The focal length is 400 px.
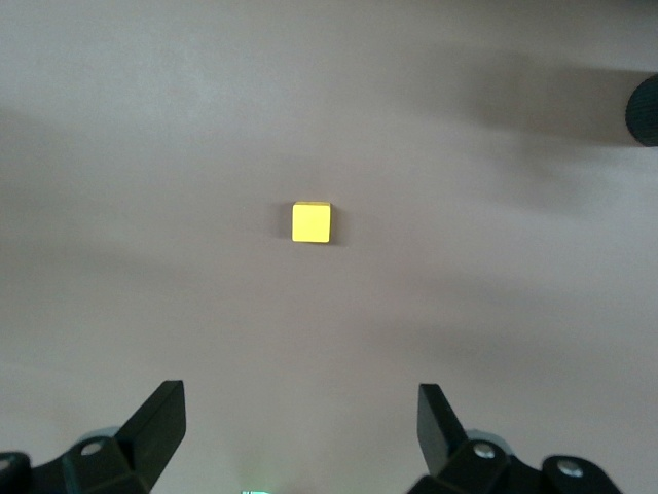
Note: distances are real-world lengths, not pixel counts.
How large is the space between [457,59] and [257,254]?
1.268 ft

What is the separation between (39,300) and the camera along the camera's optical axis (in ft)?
2.034

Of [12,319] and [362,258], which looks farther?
[12,319]

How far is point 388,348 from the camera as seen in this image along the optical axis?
61.7cm

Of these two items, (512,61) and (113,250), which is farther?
(113,250)

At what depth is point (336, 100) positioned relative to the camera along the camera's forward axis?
1.780 ft

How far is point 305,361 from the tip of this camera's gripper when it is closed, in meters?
0.479

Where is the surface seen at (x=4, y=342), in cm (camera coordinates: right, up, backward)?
(-52.9, -15.1, -63.8)

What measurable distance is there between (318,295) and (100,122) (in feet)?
1.308

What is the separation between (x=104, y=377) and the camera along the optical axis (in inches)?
25.42

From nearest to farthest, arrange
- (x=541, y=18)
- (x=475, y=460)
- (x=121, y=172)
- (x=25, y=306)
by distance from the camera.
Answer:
(x=475, y=460)
(x=541, y=18)
(x=121, y=172)
(x=25, y=306)

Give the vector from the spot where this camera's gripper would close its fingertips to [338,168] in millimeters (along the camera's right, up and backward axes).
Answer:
(21, 173, -398)

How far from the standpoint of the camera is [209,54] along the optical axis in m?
0.535

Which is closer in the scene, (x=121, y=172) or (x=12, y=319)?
(x=121, y=172)

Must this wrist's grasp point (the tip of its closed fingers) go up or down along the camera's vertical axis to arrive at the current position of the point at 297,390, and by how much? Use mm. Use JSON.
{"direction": "down", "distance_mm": 168}

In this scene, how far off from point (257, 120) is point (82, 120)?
9.87 inches

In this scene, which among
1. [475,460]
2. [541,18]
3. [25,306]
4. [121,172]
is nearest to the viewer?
[475,460]

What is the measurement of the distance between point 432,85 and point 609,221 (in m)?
0.320

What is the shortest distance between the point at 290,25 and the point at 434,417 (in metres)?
0.537

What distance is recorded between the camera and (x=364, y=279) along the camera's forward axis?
595 millimetres

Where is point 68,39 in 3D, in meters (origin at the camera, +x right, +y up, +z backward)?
(-0.359, 0.285, -0.538)

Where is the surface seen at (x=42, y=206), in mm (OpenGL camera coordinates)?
(-431, 63, -588)

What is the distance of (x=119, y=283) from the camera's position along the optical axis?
610 millimetres

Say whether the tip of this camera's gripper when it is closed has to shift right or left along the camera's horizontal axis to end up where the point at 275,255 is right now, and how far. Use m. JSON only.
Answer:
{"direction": "left", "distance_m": 0.073}

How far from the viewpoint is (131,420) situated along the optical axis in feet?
0.393

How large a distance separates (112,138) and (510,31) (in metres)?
0.564

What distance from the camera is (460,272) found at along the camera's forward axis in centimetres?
58.8
